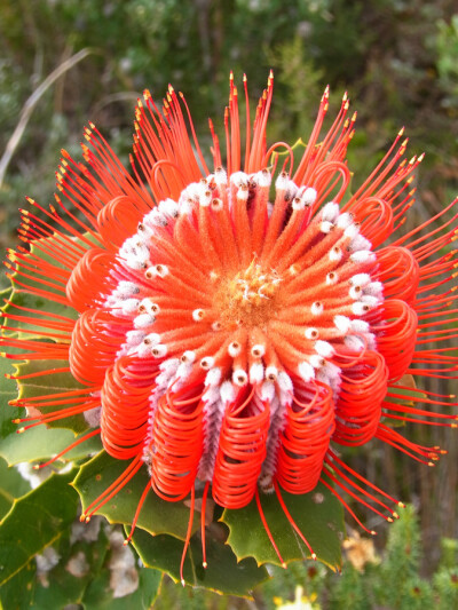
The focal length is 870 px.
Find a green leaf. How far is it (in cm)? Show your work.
Position in the image: (194, 568)
Edge pixels: (133, 543), (261, 581)
Size in the image = √((261 - 133)² + (581 - 543)²) = 134 px
Actual size ≈ 2.9 cm
Distance = focal length × actual size / size in the image = 870 × 2.9 / 134 = 18.8 cm
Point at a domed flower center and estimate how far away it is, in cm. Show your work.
Position in the image: (247, 298)
Edge pixels: (220, 319), (277, 274)
Size in the image = √((277 - 220)² + (319 - 274)²) = 73 px
Actual size ≈ 1.5 cm
Distance = focal length × actual size / size in the image = 870 × 1.5 / 73 = 17.9 cm
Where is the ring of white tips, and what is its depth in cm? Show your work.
Position in the image: (244, 287)
Edge pixels: (120, 280), (381, 296)
Size in the image = √((381 - 120)² + (296 - 280)²) = 261 px
Actual size ≈ 5.4 cm
Distance = focal length × actual size / size in the image = 870 × 5.4 / 261 = 18.0 cm
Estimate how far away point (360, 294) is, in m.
0.176
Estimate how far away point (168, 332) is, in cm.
17.7
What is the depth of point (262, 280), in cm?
18.1
